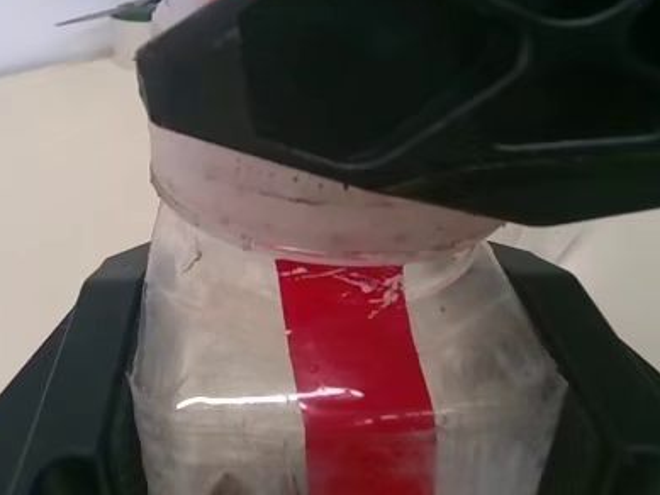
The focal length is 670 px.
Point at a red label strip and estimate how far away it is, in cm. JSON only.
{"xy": [367, 409], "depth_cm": 5.7}
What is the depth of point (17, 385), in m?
0.066
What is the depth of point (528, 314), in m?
0.070
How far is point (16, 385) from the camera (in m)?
0.066
